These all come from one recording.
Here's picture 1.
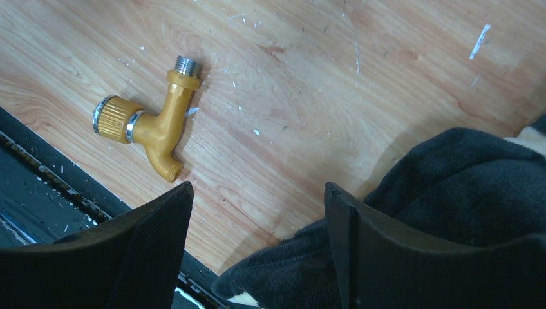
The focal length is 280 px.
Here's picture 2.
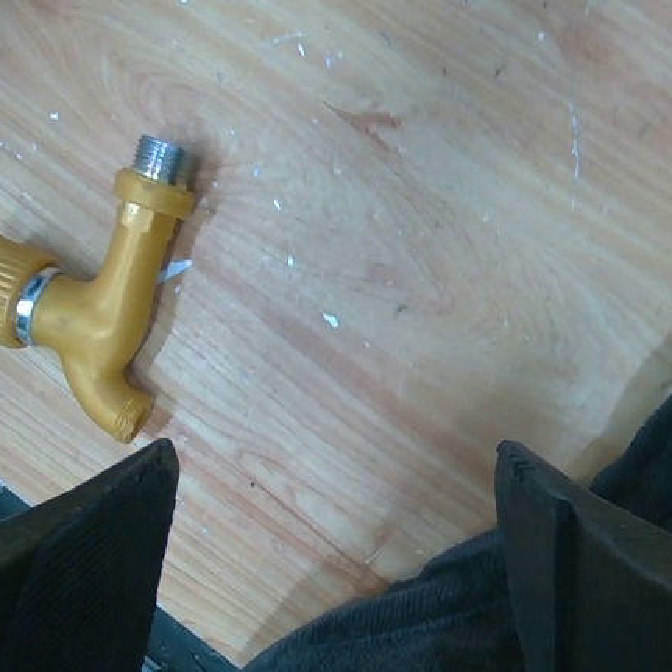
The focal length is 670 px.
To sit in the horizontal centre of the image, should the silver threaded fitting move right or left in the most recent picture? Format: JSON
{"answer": "right"}

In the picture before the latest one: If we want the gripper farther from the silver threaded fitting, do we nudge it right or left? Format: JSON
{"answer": "right"}

